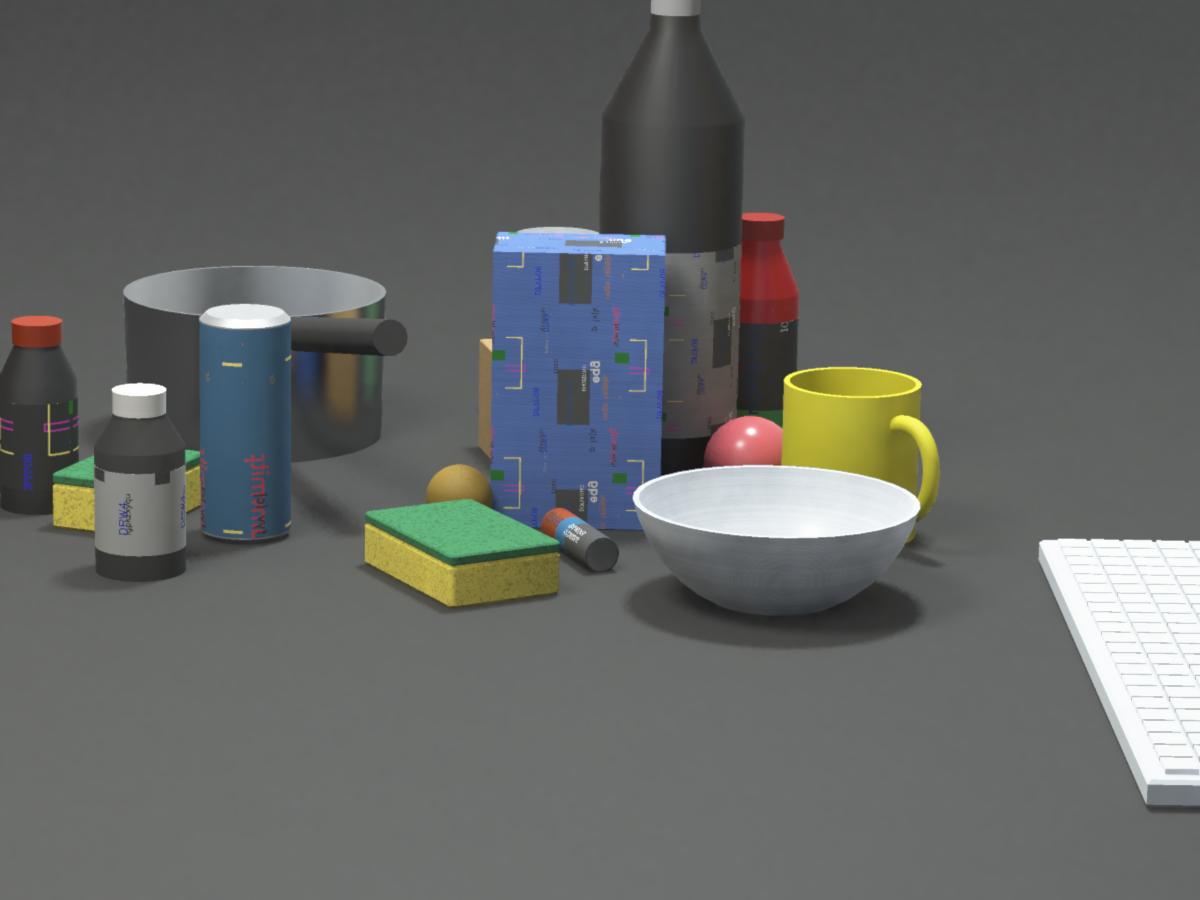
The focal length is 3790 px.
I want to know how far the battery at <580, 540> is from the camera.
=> The depth is 7.1 feet.
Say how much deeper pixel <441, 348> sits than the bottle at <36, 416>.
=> It's 1.6 feet farther away.
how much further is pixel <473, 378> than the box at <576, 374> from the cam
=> That's about 1.4 feet.
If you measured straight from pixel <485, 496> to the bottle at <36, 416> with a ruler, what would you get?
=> Roughly 0.9 feet in a straight line.
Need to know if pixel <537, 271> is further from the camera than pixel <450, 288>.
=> Nope.
